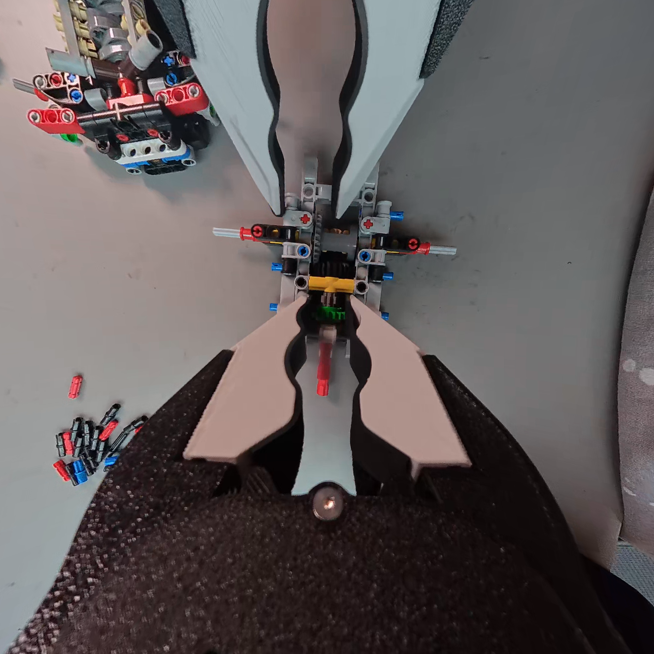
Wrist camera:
### Checking: how far is the red axle at <324, 368> from my camera right now, in millimeters? Roughly is fine. Don't use digits.
One hundred fifty-three millimetres

### So how far away from us is the grey cloth at <637, 318> in this picture, in millimeters? Roughly is fine. Don't use digits.
One hundred fifty-four millimetres

### ok so the surface at <385, 119> and the larger partly built model at <120, 106>, which one is further away from the camera in this shot
The larger partly built model at <120, 106>

### Where along the depth axis is the surface at <579, 414>, counting from the camera, in millimeters? Roughly is fine. Don't use digits.
One hundred seventy-nine millimetres

### What depth would a depth sensor at the camera report for the small lego gear assembly at <332, 244>, in millimeters? Roughly is fine. Don't use digits.
One hundred forty-seven millimetres

### What's the distance from my viewpoint to the green gear at <330, 313>, in millimeters? Roughly is fine. Don't use digits.
One hundred forty-two millimetres

### What is the direct line distance between the green gear at <330, 313> and the surface at <438, 273>, in millimeters? Roughly is fine. Don't use digits.
Seventy-six millimetres

